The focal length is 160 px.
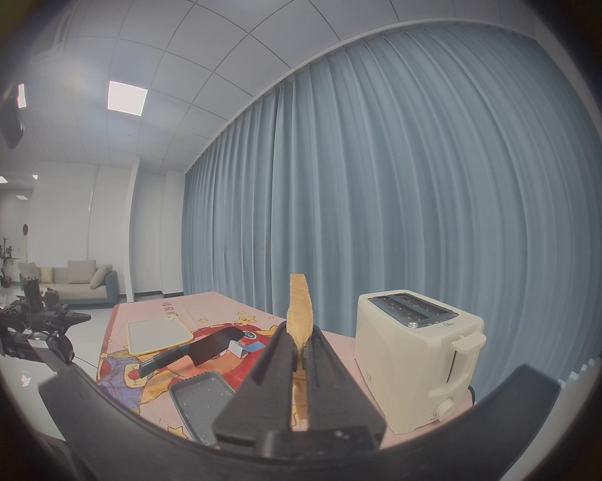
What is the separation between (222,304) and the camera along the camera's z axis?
69.8cm

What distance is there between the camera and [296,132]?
46.65 inches

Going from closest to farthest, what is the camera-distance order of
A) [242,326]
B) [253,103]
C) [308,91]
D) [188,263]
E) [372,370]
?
[372,370], [242,326], [308,91], [253,103], [188,263]

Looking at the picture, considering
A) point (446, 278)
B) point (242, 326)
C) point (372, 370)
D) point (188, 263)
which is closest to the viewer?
point (372, 370)

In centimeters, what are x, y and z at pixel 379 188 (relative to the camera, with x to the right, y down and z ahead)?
(43.4, -27.9, 82.2)

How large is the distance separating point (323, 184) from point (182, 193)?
139.48 inches

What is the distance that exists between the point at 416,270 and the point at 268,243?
1041 mm

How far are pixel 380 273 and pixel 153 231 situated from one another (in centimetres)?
413.6

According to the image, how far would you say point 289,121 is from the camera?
128.7cm

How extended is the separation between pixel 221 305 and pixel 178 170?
3827 millimetres

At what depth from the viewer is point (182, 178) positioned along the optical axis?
3.079 meters

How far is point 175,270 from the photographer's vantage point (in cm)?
293.3

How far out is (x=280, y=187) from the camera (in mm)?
1243

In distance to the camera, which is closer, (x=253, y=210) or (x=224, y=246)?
(x=253, y=210)

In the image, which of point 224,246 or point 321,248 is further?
point 224,246

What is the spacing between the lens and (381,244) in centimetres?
80.7

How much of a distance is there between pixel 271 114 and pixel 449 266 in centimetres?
192.7

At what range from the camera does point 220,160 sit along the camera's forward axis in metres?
1.983

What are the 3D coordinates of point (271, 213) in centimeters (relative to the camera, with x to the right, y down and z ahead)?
(-24.1, -20.9, 129.5)

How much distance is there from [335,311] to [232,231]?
129.7 centimetres

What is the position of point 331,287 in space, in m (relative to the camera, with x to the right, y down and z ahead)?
(0.191, 0.301, 0.986)

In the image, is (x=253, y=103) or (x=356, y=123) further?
(x=253, y=103)

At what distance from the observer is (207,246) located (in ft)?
6.804
